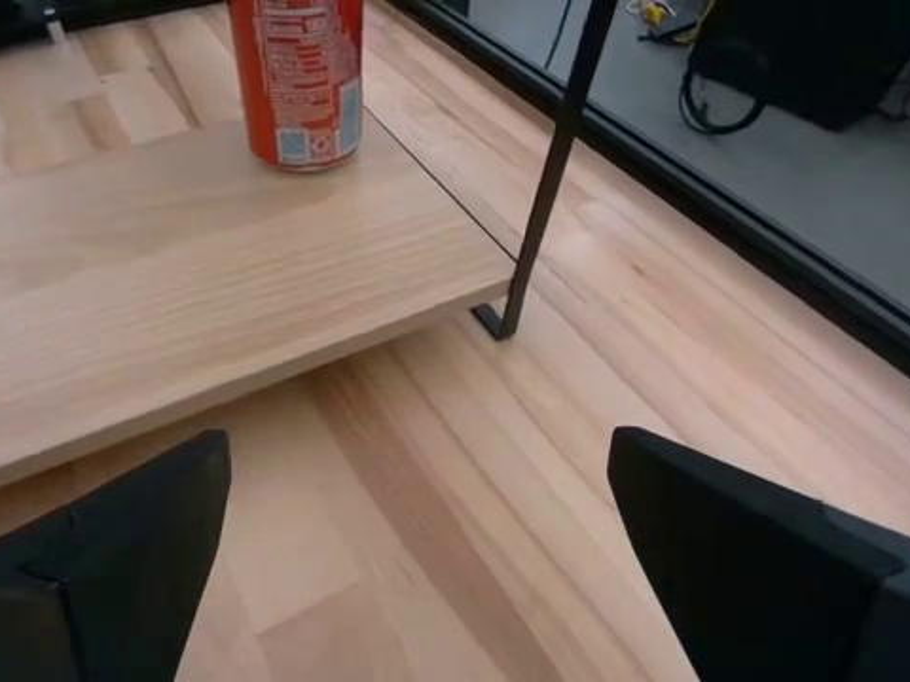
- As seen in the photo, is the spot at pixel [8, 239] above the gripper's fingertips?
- Yes.
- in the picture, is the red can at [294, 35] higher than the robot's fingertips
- Yes.
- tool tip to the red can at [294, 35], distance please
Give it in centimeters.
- The Euclidean distance from the gripper fingertips to the red can at [294, 35] is 24.3 cm.
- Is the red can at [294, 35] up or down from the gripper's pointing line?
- In the end effector's frame, pointing straight at the red can at [294, 35] requires the gripper to move up.
